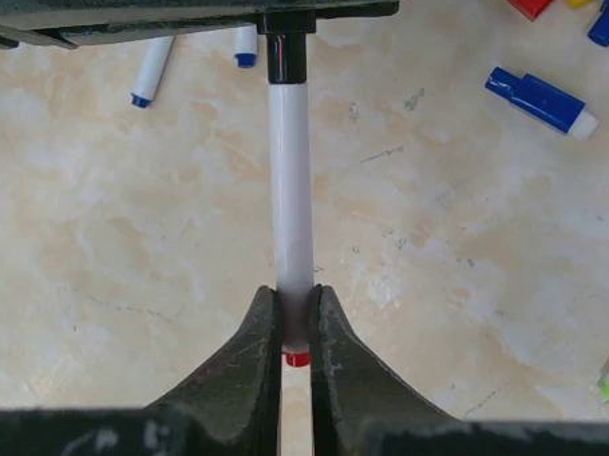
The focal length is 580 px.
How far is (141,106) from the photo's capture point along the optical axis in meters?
0.268

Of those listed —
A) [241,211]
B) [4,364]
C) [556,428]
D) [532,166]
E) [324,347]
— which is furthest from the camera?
[4,364]

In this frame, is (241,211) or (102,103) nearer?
(241,211)

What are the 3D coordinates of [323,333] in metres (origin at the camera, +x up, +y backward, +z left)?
(-0.020, -0.108, -0.004)

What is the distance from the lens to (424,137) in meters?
0.229

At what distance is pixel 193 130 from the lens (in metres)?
0.266

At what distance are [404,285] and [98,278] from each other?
6.02 inches

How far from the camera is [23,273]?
1.005ft

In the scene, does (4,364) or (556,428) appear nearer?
(556,428)

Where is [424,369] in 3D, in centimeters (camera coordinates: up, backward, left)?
(-5.7, -23.4, -4.9)

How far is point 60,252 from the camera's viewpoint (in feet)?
0.973

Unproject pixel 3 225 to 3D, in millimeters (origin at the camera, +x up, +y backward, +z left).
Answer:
(2, -309, 160)

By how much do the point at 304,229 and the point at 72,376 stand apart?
21.2cm

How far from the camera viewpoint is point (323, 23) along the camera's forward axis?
0.242 m

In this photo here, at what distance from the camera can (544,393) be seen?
0.718 feet

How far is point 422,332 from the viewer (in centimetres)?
23.4

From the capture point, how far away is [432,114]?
22.8 cm

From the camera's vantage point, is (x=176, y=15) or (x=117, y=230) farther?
(x=117, y=230)

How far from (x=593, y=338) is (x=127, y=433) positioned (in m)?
0.215

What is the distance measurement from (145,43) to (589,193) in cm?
20.5

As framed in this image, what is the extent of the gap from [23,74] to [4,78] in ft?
0.042

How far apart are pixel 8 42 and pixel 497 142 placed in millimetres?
167

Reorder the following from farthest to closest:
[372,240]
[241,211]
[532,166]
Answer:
[241,211], [372,240], [532,166]
